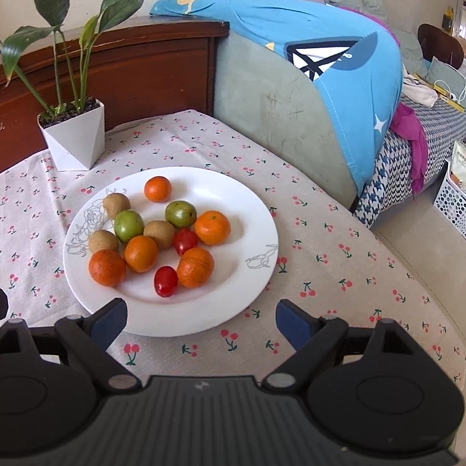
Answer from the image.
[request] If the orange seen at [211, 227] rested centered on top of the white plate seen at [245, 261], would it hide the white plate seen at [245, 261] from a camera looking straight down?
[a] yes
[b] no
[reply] [b]
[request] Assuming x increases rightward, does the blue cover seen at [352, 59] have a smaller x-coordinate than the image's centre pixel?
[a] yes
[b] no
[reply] [b]
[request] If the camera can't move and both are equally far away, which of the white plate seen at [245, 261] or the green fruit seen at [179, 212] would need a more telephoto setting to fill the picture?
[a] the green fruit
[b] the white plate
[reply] [a]
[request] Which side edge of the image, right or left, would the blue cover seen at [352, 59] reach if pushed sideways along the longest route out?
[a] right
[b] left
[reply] [b]
